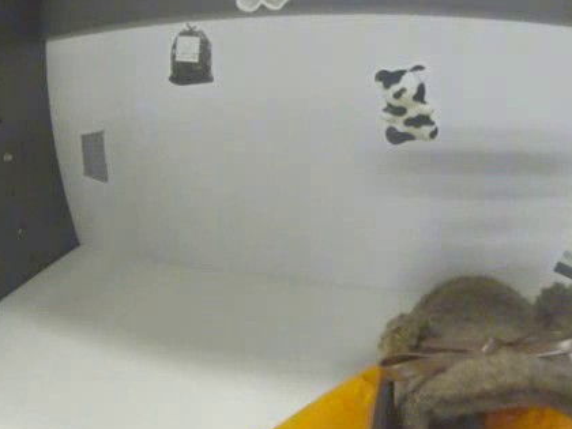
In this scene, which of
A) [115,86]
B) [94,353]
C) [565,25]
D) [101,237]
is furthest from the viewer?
[101,237]

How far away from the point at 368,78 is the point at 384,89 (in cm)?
1.2

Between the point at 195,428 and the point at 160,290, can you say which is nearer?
the point at 195,428

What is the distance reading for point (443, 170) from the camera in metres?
0.247

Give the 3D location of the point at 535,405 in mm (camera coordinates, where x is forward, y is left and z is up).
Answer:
(105, -69, -68)

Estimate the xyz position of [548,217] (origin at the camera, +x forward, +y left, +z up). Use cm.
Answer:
(23.6, -16.0, -0.4)

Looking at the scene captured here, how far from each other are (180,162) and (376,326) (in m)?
0.182

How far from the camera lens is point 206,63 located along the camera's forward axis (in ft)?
0.883

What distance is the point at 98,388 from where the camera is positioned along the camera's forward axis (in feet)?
0.720

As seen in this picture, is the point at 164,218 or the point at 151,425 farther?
the point at 164,218

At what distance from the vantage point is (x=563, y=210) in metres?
0.230

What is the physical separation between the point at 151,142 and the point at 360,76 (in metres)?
0.161

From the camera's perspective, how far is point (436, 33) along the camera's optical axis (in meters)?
0.213

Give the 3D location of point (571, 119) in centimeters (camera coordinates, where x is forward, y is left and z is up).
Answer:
(20.6, -16.0, 6.2)

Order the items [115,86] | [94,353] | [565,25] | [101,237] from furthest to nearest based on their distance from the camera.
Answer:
1. [101,237]
2. [115,86]
3. [94,353]
4. [565,25]

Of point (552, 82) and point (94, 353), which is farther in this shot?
point (94, 353)

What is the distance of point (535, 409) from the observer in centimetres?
10.2

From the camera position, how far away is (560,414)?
0.312ft

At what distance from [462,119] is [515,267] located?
0.119 m

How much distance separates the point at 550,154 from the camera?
0.718ft

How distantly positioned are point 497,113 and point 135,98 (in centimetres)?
24.6

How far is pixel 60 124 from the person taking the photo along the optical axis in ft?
1.103

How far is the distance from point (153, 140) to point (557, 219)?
0.283 metres
